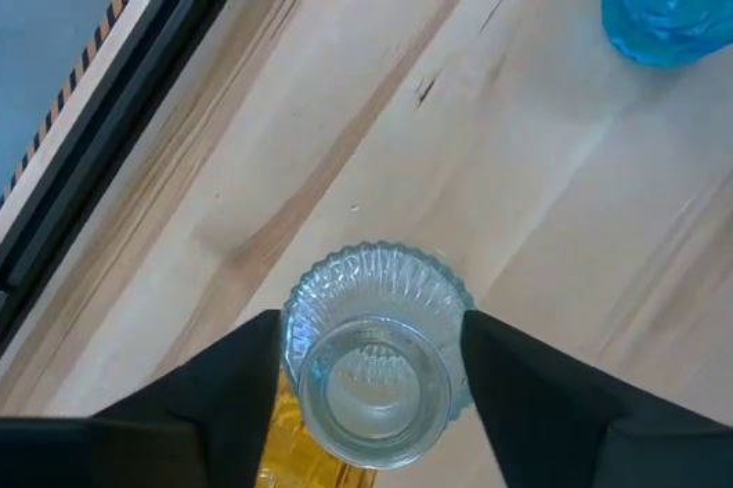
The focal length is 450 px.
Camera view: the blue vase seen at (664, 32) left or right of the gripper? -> Right
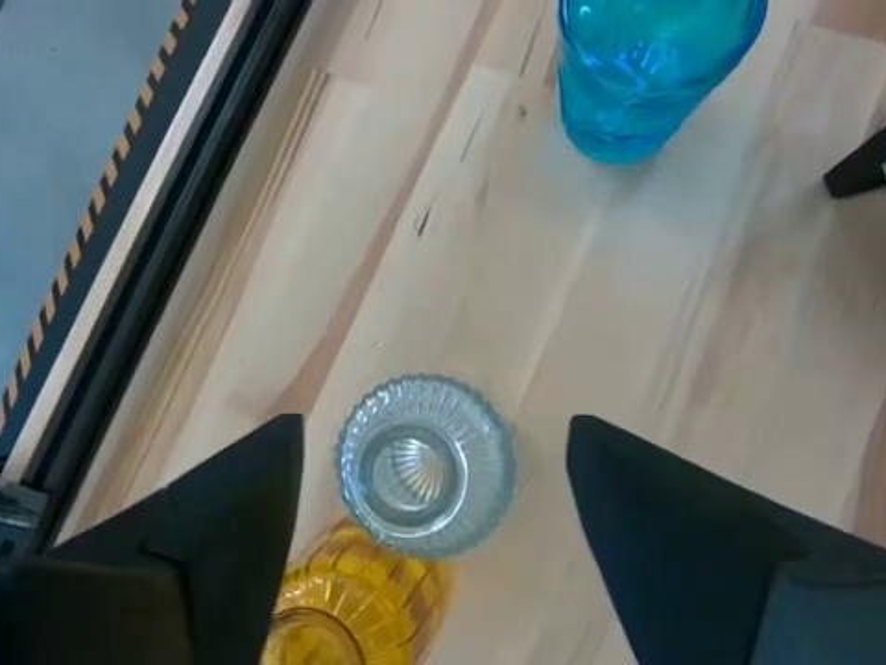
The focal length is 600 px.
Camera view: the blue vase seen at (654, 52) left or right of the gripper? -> Right
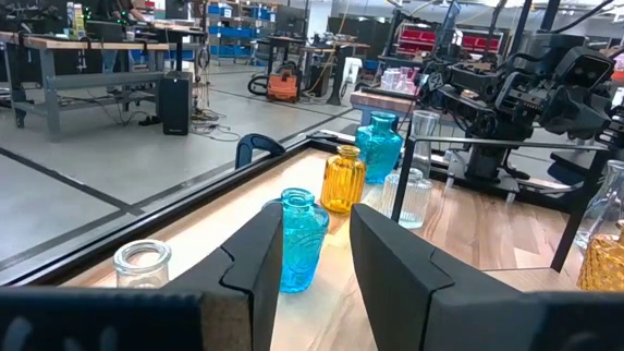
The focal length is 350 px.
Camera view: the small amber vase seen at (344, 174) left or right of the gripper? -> Right
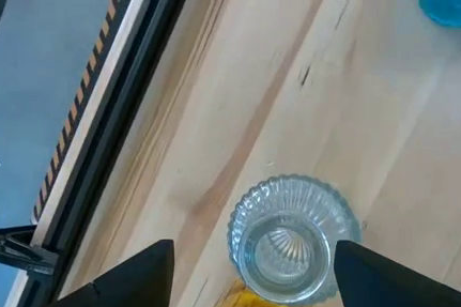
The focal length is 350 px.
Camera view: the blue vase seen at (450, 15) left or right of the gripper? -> Right
